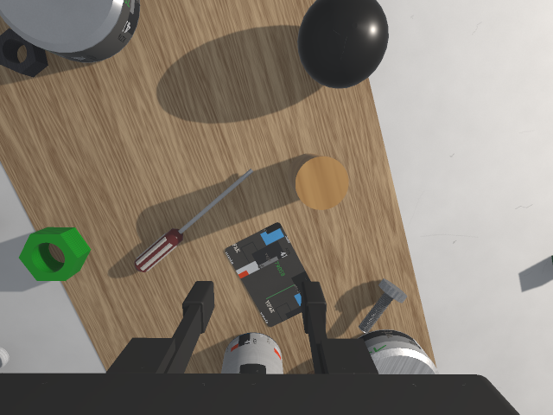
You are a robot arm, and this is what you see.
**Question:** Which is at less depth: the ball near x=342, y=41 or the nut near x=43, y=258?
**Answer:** The ball

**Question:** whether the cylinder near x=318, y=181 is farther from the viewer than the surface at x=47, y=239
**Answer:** No

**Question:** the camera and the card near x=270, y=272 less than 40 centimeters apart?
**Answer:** Yes

